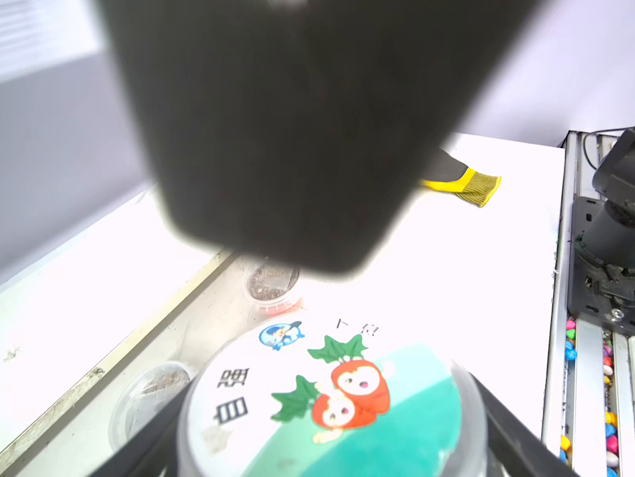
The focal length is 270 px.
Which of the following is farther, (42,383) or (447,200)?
(447,200)

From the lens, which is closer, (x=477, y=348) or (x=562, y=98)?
(x=477, y=348)

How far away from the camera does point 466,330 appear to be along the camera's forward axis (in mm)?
282

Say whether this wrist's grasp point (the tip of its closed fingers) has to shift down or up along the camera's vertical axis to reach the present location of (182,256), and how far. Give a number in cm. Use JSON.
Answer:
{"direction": "up", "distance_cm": 2.9}

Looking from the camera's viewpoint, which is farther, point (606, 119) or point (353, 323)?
point (606, 119)

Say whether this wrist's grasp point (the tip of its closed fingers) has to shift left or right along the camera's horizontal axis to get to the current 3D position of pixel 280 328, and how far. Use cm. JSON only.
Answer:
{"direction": "left", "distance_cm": 2.1}

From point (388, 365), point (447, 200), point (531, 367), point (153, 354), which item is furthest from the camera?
point (447, 200)

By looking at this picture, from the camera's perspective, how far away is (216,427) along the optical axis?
0.065m

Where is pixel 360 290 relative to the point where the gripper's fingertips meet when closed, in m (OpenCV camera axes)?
(0.049, 0.013, 0.243)

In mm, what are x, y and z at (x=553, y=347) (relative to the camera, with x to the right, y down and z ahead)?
(241, 104, 257)

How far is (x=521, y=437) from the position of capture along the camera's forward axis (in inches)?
2.46

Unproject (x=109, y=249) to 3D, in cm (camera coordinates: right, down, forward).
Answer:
(-27.0, 1.3, 37.2)

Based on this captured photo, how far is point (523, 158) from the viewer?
460mm

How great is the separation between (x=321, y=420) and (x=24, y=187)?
644 millimetres

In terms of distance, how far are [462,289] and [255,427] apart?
0.316 m

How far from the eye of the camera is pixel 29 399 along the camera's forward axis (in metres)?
0.248

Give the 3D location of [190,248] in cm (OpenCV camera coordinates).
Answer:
(-15.5, 1.1, 34.5)

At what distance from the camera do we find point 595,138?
0.463m

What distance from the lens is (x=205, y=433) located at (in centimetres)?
6.4

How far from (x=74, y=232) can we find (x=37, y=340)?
332 mm

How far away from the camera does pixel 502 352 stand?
0.856ft

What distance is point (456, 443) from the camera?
0.055 m

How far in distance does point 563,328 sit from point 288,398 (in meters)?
0.337

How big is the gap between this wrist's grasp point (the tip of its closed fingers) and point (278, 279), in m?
0.205

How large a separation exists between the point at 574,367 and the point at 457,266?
0.465 feet

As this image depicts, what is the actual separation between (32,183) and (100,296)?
0.319m

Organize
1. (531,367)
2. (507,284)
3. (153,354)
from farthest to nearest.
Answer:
(153,354), (507,284), (531,367)
